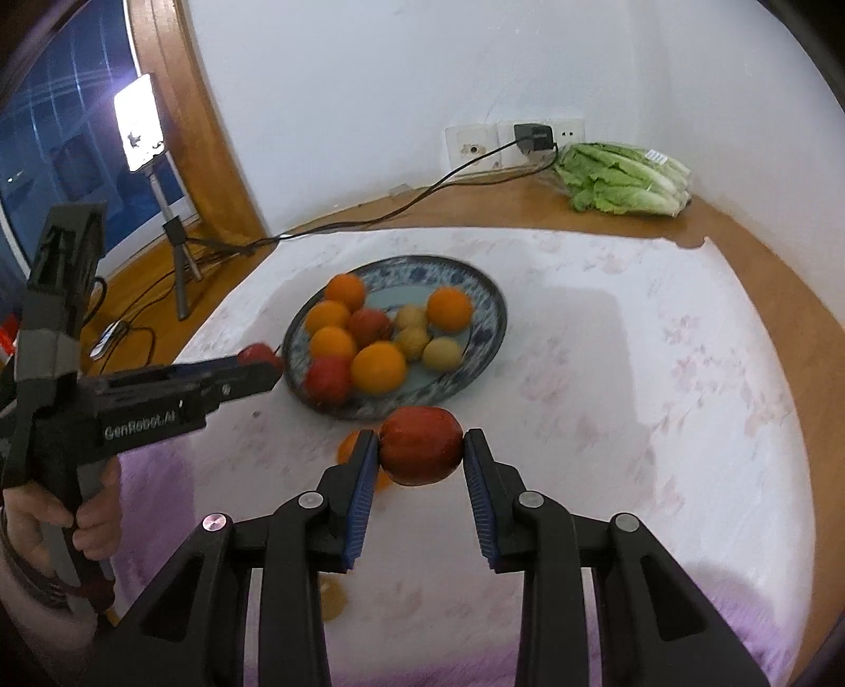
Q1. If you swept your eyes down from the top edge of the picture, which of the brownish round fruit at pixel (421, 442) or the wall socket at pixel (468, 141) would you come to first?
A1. the wall socket

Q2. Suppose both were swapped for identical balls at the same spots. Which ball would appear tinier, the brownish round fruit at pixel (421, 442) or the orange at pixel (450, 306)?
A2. the orange

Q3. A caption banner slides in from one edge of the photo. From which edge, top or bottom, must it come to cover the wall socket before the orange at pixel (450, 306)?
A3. top

